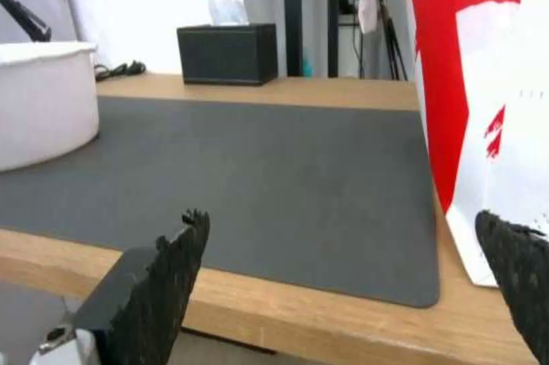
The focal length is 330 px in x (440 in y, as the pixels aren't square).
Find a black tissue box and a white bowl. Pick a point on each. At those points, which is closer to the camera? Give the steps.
Black tissue box: pixel (235, 55), depth ≈ 74.0 cm
White bowl: pixel (45, 82), depth ≈ 38.3 cm
Depths: 38.3 < 74.0
Closer: white bowl
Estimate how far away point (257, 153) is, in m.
0.438
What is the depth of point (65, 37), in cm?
92.8
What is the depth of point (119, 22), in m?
0.923
